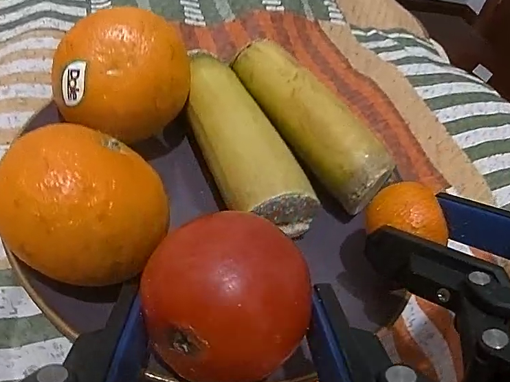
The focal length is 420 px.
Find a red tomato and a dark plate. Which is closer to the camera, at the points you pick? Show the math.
Red tomato: pixel (227, 283), depth ~ 9.8 cm
Dark plate: pixel (330, 245), depth ~ 19.2 cm
Comparison: 9.8 < 19.2
Closer to the camera: red tomato
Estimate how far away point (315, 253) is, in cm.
18.8
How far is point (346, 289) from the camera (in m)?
0.172
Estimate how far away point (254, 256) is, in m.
0.104
